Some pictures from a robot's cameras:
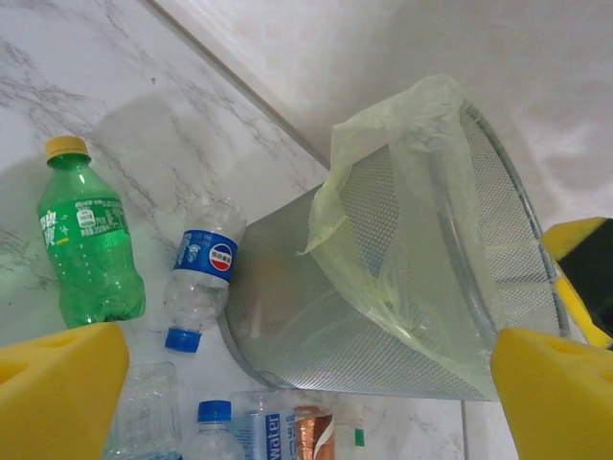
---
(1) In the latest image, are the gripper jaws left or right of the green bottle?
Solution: Right.
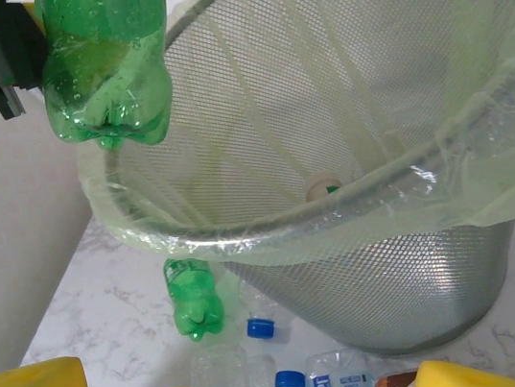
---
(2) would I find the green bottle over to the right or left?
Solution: Left.
